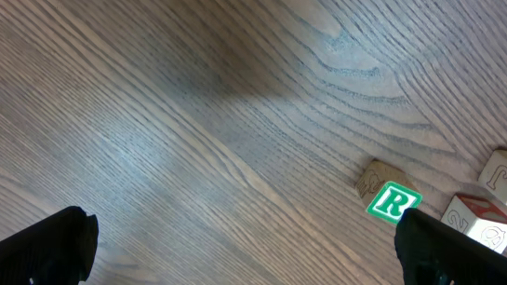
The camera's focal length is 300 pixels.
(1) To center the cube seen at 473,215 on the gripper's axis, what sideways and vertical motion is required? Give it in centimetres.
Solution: Move the gripper 17.7 cm right and 9.1 cm down.
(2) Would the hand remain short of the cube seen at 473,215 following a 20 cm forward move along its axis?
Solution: Nope.
